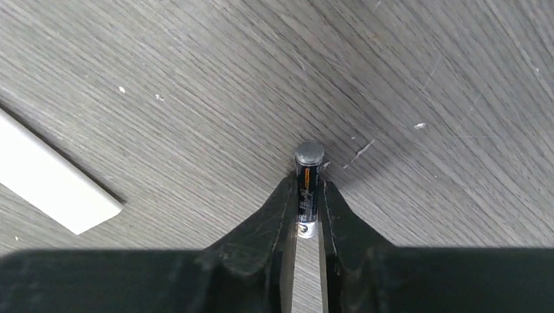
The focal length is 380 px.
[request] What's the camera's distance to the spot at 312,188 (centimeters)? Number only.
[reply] 14.1
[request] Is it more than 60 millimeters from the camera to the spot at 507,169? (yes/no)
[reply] Yes
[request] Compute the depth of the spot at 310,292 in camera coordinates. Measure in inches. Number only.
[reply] 7.8
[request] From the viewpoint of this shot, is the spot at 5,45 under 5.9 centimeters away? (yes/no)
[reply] No
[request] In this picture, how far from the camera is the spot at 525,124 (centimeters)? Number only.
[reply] 12.7
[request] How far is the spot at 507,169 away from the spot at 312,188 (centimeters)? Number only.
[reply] 7.9
